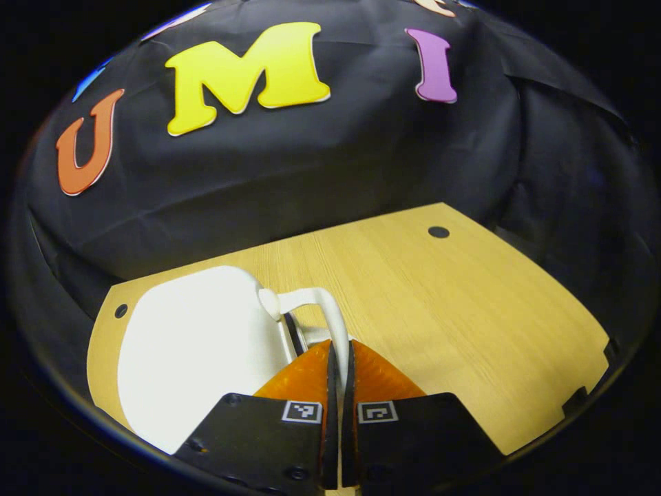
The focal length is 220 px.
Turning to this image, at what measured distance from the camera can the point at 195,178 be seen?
381 mm

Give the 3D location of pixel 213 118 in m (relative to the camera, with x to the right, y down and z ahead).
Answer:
(-0.245, -0.296, 0.321)

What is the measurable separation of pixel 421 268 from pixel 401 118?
1.287 feet

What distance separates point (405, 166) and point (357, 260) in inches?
11.70

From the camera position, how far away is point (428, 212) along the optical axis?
55.8 cm

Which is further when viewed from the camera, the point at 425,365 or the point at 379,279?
the point at 379,279

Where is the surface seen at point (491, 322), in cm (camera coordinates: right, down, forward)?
(25.6, 13.5, 25.9)

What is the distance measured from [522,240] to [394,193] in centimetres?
58.4

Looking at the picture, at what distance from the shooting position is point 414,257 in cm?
41.7

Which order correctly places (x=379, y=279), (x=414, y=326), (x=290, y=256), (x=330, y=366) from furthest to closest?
(x=290, y=256) → (x=379, y=279) → (x=414, y=326) → (x=330, y=366)

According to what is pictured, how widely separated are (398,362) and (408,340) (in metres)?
0.042

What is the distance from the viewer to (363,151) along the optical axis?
44.2 centimetres

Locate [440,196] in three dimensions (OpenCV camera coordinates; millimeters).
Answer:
(319, -173, 564)

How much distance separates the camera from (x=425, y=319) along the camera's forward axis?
29.6cm

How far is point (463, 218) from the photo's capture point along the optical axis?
1.687 ft

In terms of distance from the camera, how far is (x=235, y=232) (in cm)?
47.8

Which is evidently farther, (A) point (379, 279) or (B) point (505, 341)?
(A) point (379, 279)

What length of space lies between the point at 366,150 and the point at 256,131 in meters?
0.245

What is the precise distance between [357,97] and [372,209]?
31.9cm

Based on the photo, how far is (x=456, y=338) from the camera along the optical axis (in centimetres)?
25.4

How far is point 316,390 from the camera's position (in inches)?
3.13

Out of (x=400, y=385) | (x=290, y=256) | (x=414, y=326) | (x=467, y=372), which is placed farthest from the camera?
(x=290, y=256)

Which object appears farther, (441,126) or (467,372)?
(441,126)
